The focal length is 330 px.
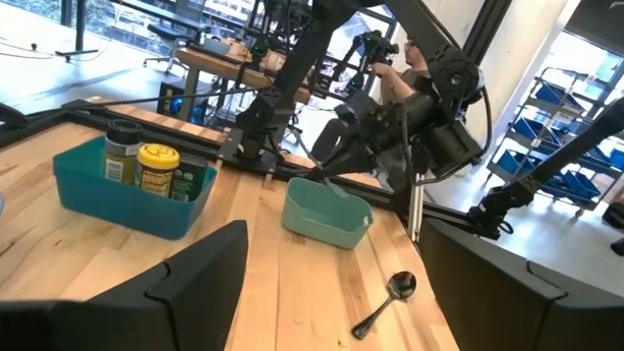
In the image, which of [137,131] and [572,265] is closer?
[137,131]

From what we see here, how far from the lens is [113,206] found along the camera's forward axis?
42.1 centimetres

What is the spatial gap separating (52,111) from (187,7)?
3.405m

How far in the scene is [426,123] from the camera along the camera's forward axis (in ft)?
1.653

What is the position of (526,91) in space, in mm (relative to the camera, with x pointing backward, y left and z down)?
(-3744, -2446, -962)

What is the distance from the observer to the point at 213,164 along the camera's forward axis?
68.5 centimetres

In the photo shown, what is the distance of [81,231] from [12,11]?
5204 mm

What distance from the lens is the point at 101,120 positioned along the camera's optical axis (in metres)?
0.662

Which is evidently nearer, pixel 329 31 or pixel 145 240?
pixel 145 240

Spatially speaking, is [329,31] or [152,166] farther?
[329,31]

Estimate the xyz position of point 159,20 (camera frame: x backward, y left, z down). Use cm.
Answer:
(-363.2, 169.8, -172.0)

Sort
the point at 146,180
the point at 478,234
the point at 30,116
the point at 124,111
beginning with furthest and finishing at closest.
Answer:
the point at 478,234 → the point at 124,111 → the point at 30,116 → the point at 146,180

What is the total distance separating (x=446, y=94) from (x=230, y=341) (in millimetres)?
420

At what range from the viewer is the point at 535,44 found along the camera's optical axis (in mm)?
3505

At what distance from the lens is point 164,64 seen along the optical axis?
409.3 cm

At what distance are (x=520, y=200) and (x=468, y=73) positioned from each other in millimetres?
455

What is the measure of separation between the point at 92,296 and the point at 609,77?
17.101 ft

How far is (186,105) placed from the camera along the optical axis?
6.302ft

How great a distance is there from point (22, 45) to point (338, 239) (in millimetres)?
4466

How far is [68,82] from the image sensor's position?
2.964 m

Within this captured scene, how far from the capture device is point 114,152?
0.459 metres

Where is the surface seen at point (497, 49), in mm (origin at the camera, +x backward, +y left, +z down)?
(-3586, -2021, -1377)

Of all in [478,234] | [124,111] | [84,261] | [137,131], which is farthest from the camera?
[478,234]
